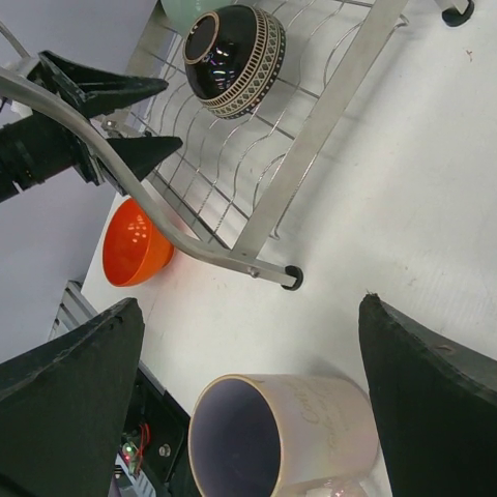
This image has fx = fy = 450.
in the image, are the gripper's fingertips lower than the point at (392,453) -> No.
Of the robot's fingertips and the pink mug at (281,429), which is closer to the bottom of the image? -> The pink mug at (281,429).
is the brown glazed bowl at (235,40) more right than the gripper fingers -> No.
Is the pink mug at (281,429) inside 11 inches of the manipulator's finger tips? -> Yes.
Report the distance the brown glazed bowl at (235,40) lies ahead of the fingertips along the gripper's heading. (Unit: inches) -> 12.8
